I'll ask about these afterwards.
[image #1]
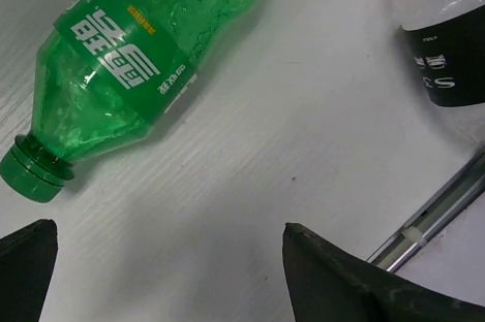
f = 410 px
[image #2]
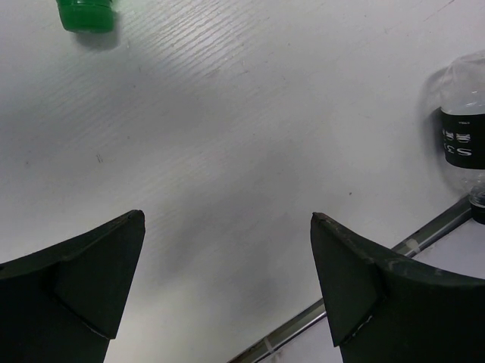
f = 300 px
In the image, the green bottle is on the left.
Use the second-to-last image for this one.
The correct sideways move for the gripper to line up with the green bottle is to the left.
